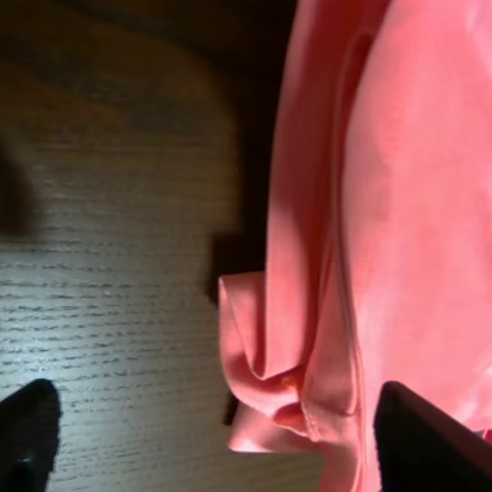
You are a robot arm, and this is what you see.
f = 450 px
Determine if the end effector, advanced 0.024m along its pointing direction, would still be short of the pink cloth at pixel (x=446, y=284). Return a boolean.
true
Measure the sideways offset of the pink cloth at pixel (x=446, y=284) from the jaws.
The left-right offset of the pink cloth at pixel (x=446, y=284) with respect to the end effector is 6.9cm right.
